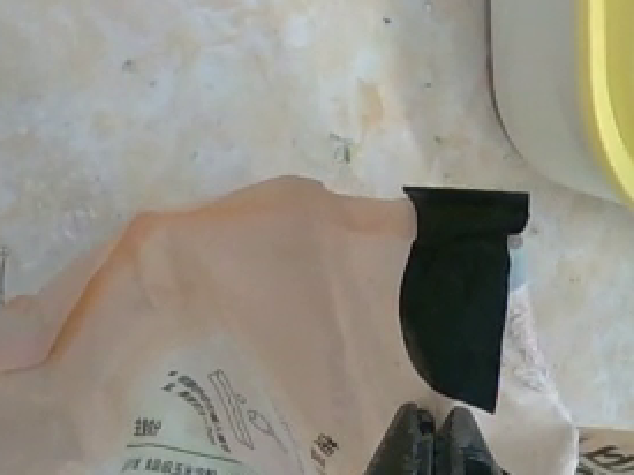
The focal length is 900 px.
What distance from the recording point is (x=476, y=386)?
5.56 inches

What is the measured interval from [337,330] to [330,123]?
22.8cm

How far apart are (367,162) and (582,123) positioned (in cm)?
9.2

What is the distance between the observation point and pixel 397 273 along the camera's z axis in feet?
0.483

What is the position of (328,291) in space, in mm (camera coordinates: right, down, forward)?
(2, 10, 162)

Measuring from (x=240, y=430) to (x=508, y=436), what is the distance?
0.066 metres

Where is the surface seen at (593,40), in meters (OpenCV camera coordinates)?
(0.109, -0.078, 0.351)

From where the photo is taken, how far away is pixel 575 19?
1.192 ft

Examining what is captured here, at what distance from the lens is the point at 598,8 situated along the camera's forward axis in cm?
35.2

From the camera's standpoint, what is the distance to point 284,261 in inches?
6.70

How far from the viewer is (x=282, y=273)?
0.171 metres

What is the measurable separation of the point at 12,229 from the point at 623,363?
346 millimetres

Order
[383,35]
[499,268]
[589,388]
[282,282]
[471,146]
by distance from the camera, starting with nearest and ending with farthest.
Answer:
[499,268]
[282,282]
[383,35]
[471,146]
[589,388]

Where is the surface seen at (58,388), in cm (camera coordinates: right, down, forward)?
(-5.8, 3.4, 20.9)

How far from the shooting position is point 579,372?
47.8 centimetres

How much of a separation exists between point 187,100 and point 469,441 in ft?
0.797

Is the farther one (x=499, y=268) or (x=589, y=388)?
(x=589, y=388)

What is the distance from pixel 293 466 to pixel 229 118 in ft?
0.638

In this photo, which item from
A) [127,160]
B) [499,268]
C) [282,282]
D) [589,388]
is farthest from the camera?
[589,388]

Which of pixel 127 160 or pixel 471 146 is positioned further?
pixel 471 146

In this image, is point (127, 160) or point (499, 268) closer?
point (499, 268)

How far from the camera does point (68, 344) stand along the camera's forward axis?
0.208m

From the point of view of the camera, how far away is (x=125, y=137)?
0.330 meters
